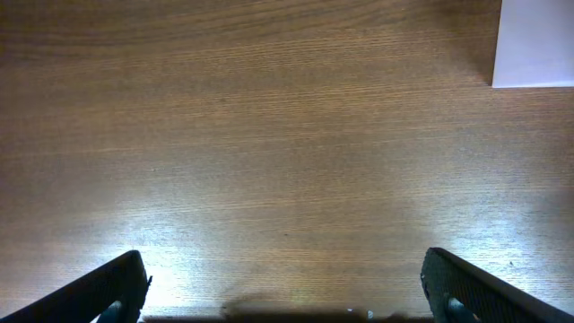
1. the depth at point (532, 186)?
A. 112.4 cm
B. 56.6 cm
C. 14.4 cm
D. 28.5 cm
D
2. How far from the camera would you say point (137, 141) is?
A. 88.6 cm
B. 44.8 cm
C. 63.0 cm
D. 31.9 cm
D
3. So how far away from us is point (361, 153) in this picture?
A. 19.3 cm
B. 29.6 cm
B
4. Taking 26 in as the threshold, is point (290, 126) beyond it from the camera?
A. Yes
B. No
B
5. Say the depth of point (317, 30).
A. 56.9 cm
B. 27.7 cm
B
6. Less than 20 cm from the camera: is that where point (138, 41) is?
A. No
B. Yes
A
